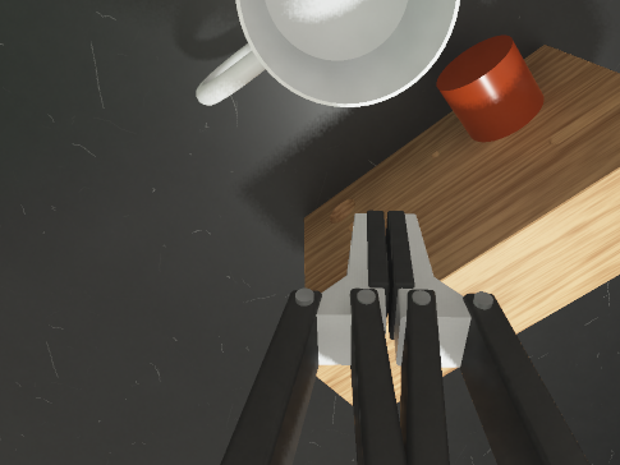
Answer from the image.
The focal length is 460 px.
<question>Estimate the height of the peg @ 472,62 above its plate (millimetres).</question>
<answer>35 mm</answer>
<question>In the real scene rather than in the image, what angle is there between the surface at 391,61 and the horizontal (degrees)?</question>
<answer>87°</answer>
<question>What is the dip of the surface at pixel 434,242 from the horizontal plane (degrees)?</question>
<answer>90°</answer>
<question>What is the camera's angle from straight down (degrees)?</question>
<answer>33°</answer>
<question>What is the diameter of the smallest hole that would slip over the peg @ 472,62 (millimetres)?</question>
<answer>42 mm</answer>
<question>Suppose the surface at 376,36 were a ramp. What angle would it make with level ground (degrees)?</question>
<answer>1°</answer>
